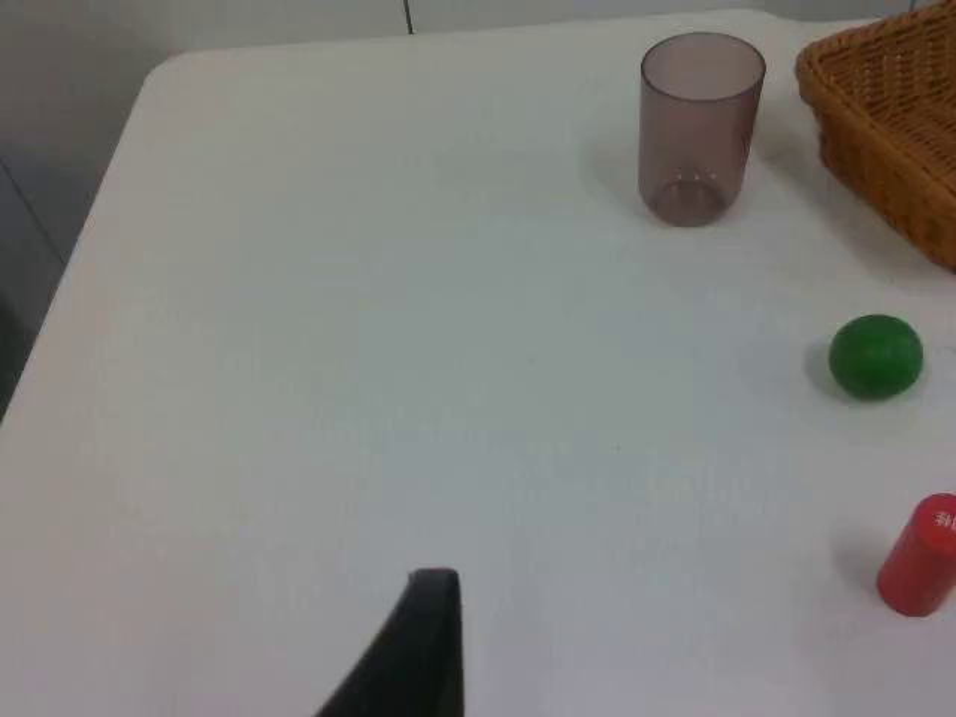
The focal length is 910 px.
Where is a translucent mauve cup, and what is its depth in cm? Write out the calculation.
Location: (701, 126)
Endpoints: (698, 226), (704, 32)
Apparent size = sqrt((704 - 698)^2 + (226 - 32)^2) = 194 px
True size: about 11.3 cm
Depth = focal length * true size / apparent size = 910 * 11.3 / 194 = 53.0 cm
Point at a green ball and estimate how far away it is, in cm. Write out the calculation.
Location: (877, 357)
Endpoints: (876, 314), (876, 401)
Apparent size = 401 - 314 = 87 px
True size: about 4.4 cm
Depth = focal length * true size / apparent size = 910 * 4.4 / 87 = 46.0 cm
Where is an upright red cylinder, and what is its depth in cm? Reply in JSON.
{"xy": [919, 557], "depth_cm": 36.8}
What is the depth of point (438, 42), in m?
0.75
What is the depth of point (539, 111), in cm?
67.6
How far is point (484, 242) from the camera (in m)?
0.59
